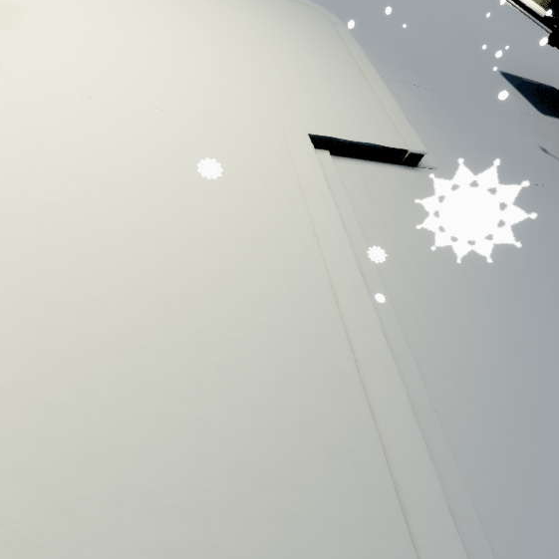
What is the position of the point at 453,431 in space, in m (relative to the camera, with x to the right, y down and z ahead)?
(1.53, 1.34, 2.72)

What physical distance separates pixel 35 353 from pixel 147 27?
490cm

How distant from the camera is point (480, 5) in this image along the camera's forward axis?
15.6 meters

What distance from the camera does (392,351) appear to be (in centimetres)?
292

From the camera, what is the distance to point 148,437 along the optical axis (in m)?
1.88

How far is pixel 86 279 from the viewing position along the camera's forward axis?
7.62 feet

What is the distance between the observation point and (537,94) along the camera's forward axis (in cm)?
972

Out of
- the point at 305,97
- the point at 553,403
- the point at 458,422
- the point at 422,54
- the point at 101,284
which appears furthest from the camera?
the point at 422,54

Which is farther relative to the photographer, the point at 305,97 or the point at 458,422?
the point at 305,97

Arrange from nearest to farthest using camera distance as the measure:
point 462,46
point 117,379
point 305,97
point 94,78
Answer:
point 117,379
point 94,78
point 305,97
point 462,46

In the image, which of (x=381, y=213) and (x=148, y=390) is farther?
(x=381, y=213)

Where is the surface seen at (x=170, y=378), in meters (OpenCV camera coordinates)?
(-0.72, 0.66, 2.09)

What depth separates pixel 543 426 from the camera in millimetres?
3006

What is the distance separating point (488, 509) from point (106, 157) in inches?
175

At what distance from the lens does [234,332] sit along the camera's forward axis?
2.40 metres

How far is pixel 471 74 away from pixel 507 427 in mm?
9765

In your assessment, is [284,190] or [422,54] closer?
[284,190]

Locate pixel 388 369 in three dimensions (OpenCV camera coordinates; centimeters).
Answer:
(88, 73, 254)

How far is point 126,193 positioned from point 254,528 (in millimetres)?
2727

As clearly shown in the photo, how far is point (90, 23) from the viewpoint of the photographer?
4327 mm

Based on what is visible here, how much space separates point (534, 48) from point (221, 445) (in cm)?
1916

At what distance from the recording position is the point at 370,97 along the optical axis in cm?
549

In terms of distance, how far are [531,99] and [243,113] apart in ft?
31.7
